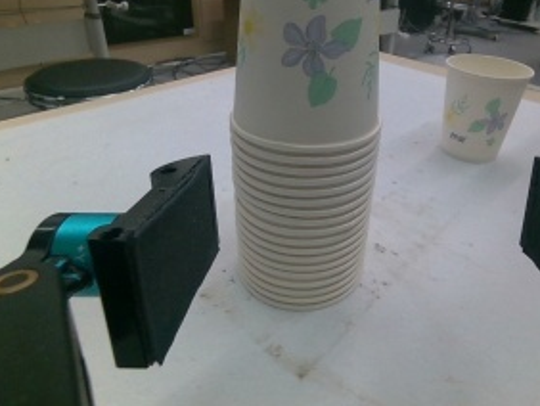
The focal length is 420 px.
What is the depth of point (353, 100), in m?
0.171
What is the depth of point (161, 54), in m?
2.631
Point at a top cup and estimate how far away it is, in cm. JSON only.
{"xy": [307, 92], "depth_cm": 16.4}
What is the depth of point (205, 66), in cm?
263.5
